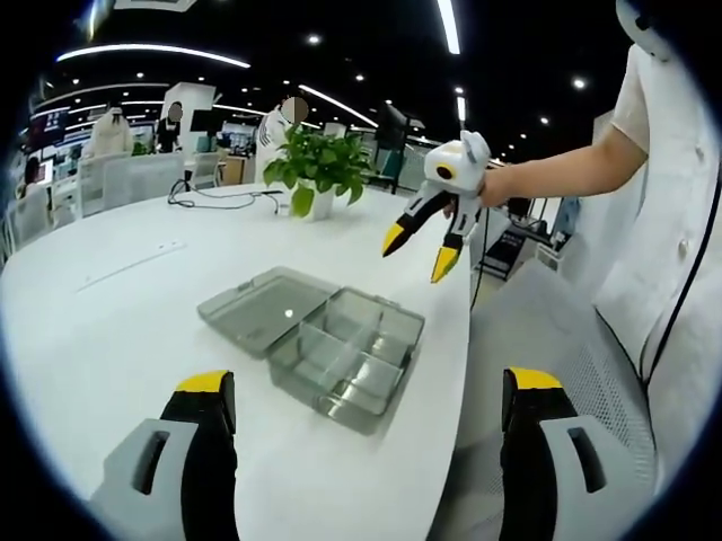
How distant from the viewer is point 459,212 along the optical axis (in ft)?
0.949

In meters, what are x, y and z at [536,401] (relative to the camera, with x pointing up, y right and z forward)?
(-0.050, 0.064, 0.061)

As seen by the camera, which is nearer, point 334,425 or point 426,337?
point 334,425

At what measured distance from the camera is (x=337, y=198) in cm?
114.5

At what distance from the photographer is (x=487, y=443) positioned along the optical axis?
167 millimetres

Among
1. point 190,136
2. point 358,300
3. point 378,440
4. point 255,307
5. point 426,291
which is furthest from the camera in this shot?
point 190,136

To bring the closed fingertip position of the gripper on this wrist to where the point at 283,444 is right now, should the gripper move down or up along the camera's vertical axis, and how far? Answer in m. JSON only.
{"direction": "down", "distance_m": 0.087}

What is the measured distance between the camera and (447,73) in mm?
2729

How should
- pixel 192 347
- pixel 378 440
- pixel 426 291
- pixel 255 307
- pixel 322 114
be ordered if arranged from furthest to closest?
pixel 322 114 > pixel 426 291 > pixel 255 307 > pixel 192 347 > pixel 378 440

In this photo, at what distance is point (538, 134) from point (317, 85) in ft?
15.223

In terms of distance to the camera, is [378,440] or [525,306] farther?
[525,306]

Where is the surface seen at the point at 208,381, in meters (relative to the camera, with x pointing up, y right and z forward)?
(-0.049, -0.068, 0.077)

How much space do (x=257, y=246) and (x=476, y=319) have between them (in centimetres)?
46.1

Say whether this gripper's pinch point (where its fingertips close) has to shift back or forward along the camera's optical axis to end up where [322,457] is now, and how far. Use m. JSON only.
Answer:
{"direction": "forward", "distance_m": 0.031}

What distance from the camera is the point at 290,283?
33.5 centimetres

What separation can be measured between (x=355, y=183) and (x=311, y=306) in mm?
498

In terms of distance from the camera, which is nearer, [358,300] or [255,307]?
[255,307]

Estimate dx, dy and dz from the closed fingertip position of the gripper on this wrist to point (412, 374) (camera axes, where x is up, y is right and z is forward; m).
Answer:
(-0.065, 0.050, 0.138)

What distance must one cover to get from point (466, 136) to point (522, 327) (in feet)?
0.867

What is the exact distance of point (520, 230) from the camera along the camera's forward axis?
8.046 ft

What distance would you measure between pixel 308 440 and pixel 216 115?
165.39 inches

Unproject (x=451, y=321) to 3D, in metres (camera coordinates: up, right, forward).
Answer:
(-0.088, 0.143, 0.371)

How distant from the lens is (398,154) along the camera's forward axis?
1.939 metres

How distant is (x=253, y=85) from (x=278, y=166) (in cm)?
524.6

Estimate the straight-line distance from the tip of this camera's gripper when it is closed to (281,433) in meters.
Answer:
0.119

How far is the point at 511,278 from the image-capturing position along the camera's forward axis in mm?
356

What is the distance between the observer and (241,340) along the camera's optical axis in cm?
20.5
